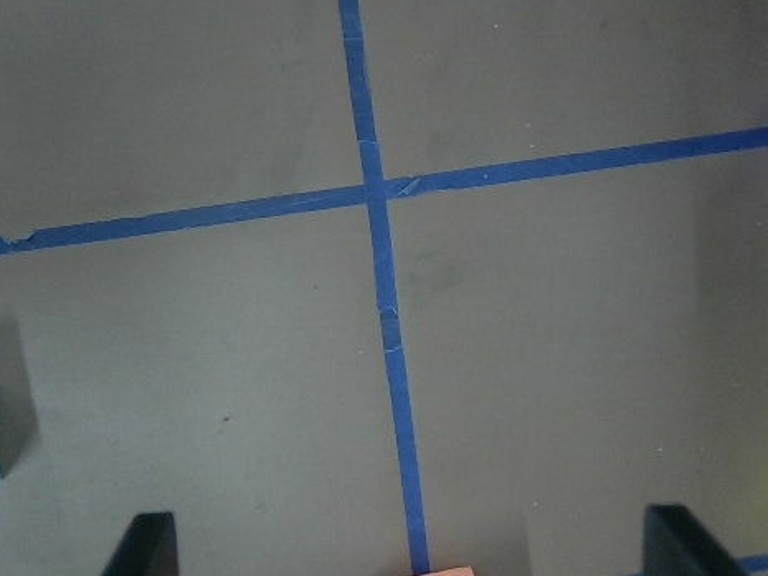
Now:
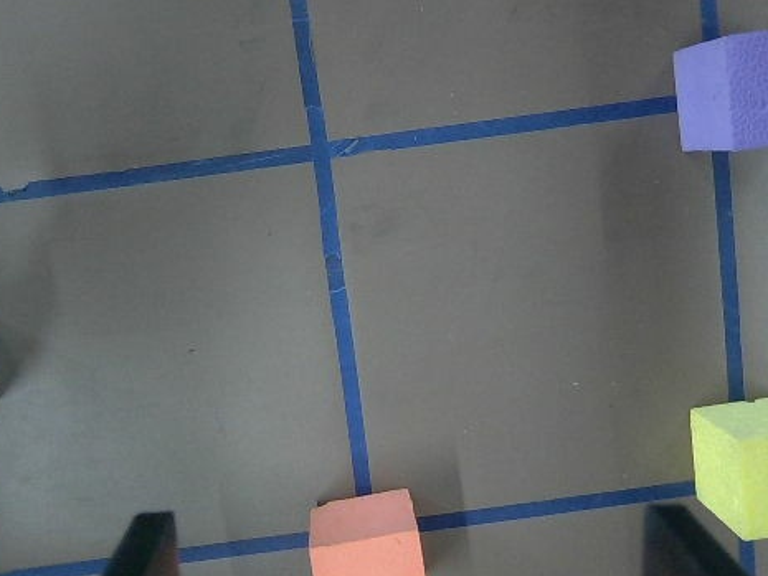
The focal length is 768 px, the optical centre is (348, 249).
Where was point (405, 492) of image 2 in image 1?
[468, 571]
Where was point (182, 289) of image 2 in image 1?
[215, 351]
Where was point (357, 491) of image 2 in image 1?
[414, 570]
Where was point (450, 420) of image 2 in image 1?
[519, 491]
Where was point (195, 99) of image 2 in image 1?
[229, 133]
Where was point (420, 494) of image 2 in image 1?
[484, 572]
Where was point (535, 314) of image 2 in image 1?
[618, 374]
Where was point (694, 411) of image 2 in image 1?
out of view
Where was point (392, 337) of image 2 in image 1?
[455, 401]
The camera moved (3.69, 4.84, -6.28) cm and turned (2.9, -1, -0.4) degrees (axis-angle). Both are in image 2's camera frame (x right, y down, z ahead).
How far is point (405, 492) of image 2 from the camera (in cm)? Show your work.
In image 1: (468, 571)
Lens distortion: small
With the camera's turn undone = (468, 571) rotated by (-2.9, 1, 0.4) degrees = (482, 620)
Parallax in y = 620 - 492 = 128 px
Pixels from centre = 620 - 249 = 371 px
Depth = (focal length * move down - pixels from centre * move ahead) / parallax = (768 * 4.84 - 371 * (-6.28)) / 128 = (3717.12 - (-2329.88)) / 128 = 6047 / 128 = 47.2 cm
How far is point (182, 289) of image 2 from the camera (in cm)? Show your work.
In image 1: (215, 351)
Lens distortion: small
With the camera's turn undone = (215, 351) rotated by (-2.9, 1, 0.4) degrees = (227, 390)
Parallax in y = 390 - 289 = 101 px
Pixels from centre = 390 - 249 = 141 px
Depth = (focal length * move down - pixels from centre * move ahead) / parallax = (768 * 4.84 - 141 * (-6.28)) / 101 = (3717.12 - (-885.48)) / 101 = 4602.6 / 101 = 45.6 cm
